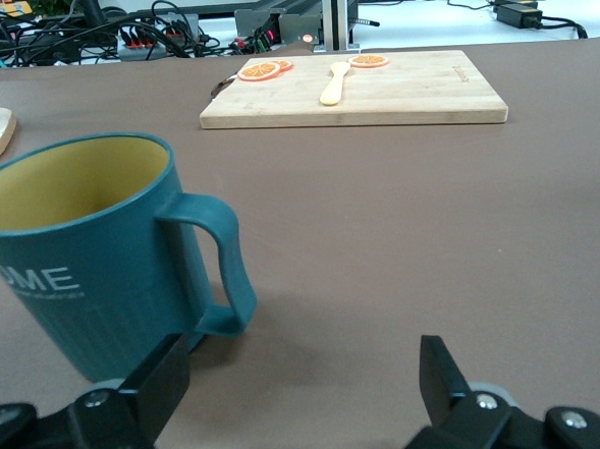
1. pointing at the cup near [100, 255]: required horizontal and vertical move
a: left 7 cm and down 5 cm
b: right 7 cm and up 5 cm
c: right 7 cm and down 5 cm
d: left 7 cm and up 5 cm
d
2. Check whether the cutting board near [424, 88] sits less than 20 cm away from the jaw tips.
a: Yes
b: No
b
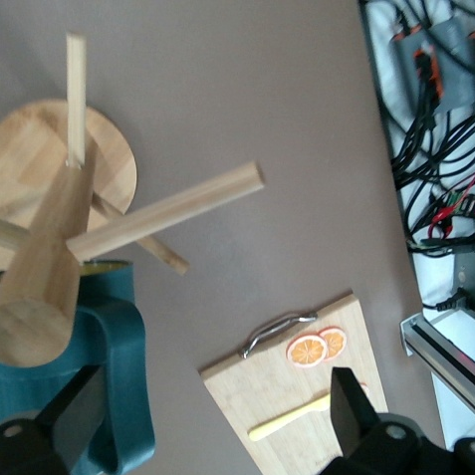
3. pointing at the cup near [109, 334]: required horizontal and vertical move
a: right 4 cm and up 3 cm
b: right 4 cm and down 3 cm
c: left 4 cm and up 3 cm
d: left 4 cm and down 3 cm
c
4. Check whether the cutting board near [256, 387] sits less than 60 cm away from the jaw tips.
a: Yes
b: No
a
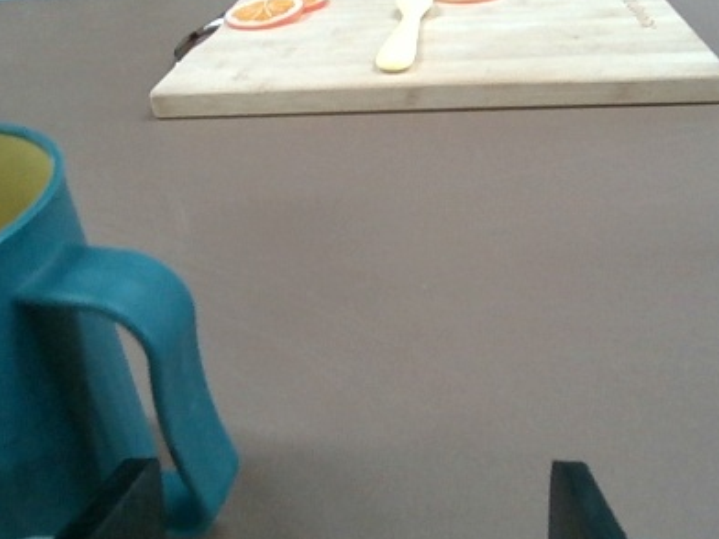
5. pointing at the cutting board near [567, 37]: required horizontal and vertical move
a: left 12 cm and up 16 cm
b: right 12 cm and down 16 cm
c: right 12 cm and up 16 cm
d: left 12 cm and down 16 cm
c
